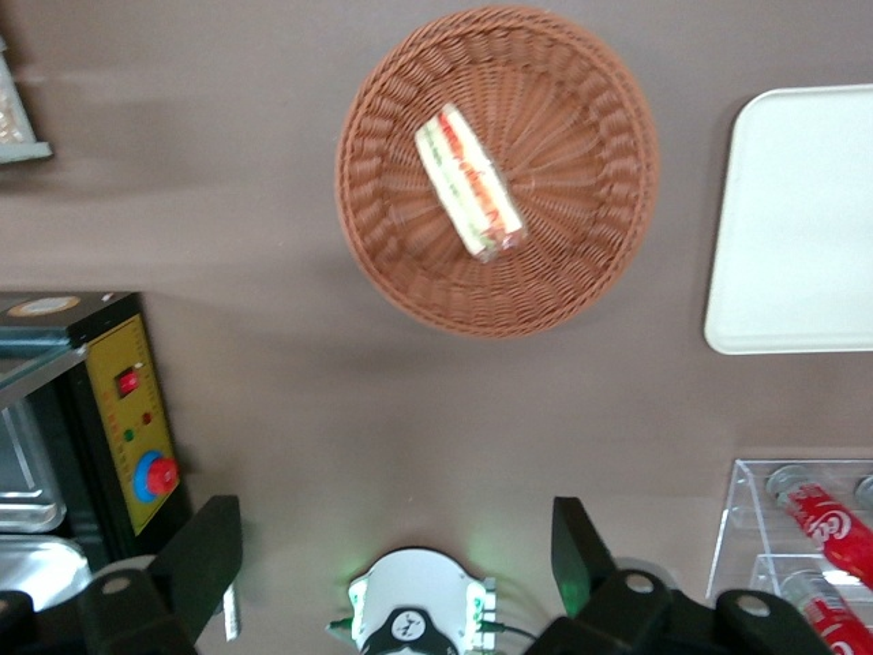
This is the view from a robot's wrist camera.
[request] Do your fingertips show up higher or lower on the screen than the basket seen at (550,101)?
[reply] lower
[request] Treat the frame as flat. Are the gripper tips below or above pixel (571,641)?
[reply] above
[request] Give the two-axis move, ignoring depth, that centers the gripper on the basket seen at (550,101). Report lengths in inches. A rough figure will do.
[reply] right: 5 in / up: 8 in
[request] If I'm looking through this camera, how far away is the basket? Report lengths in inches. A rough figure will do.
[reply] about 19 in
